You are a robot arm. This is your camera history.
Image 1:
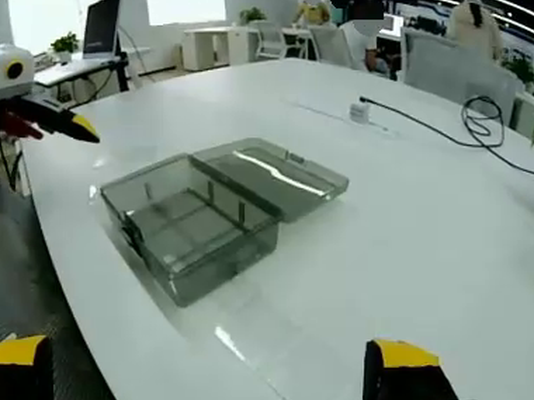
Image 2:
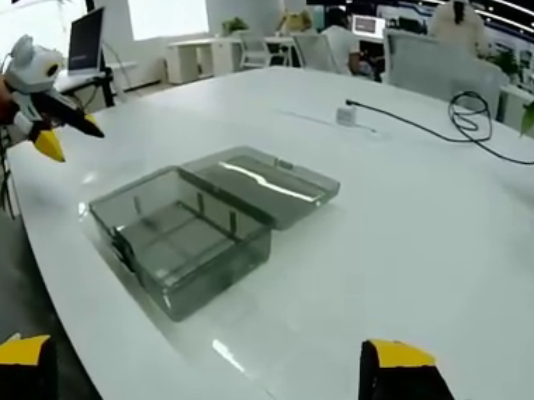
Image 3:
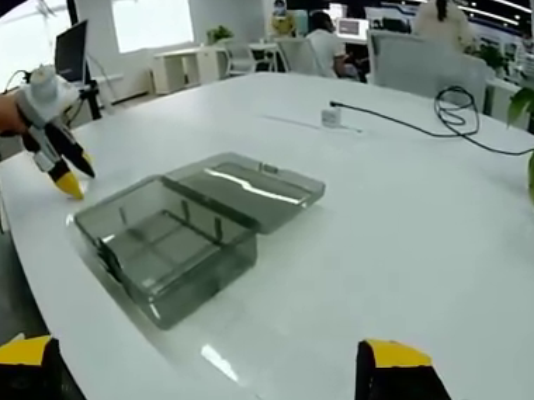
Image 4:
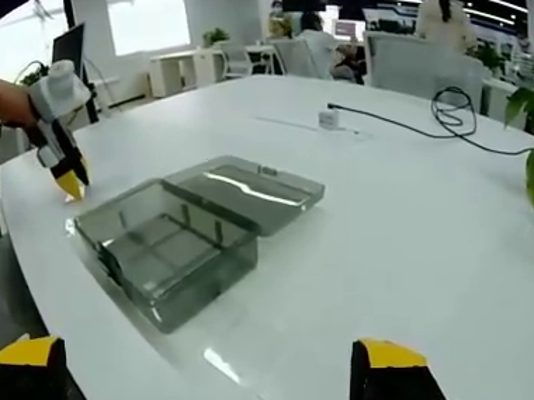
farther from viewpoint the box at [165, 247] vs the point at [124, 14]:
The point at [124, 14].
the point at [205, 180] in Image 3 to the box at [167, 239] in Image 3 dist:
9.5 centimetres.
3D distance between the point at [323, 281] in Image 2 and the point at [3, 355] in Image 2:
24.4 centimetres.
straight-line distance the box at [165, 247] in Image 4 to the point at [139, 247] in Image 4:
2.9 centimetres.
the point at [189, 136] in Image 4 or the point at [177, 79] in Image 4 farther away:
The point at [177, 79] in Image 4.
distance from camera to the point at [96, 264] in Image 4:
27.5 centimetres.
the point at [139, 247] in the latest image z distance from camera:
29.8 centimetres.
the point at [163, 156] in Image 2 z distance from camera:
48.0 centimetres.
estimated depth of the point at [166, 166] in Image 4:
48.1 centimetres.
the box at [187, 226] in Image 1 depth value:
31.0 centimetres.
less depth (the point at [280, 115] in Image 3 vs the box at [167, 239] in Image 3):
The box at [167, 239] in Image 3.
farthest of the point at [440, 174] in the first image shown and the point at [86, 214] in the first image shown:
The point at [440, 174] in the first image shown.
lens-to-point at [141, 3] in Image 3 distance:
421.9 centimetres.
